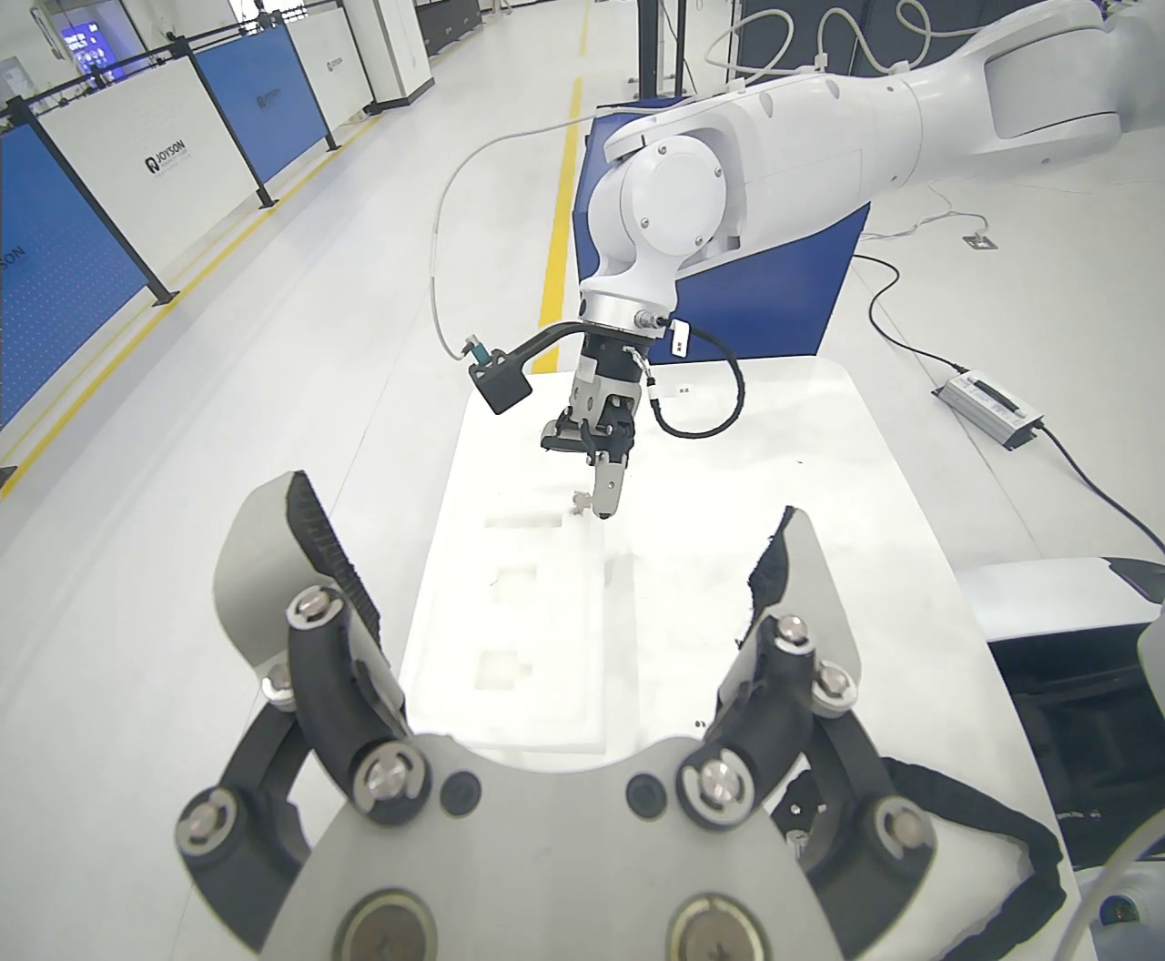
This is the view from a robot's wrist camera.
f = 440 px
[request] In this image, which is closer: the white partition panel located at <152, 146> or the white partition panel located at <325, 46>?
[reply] white partition panel located at <152, 146>
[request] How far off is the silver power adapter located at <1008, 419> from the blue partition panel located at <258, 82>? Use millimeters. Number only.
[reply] 5350
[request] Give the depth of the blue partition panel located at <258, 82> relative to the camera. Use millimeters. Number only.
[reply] 3273
